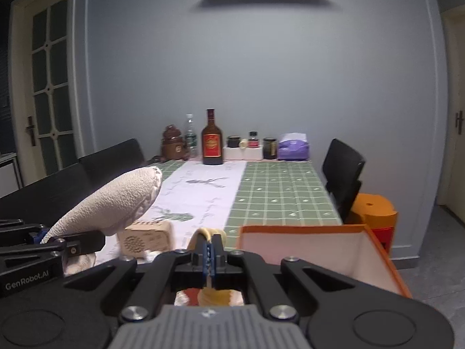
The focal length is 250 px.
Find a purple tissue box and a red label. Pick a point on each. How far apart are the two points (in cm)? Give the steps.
Purple tissue box: pixel (291, 149), depth ~ 112.9 cm
Red label: pixel (210, 140), depth ~ 112.1 cm
Gap in the image plane ~ 37.4 cm
Depth gap = 112.9 - 112.1 = 0.8 cm
Total distance = sqrt(gap in the image plane**2 + depth gap**2) = sqrt(37.4**2 + 0.8**2) = 37.4 cm
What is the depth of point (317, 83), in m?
1.09
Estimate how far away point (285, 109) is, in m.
1.17
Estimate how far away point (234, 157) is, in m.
1.21
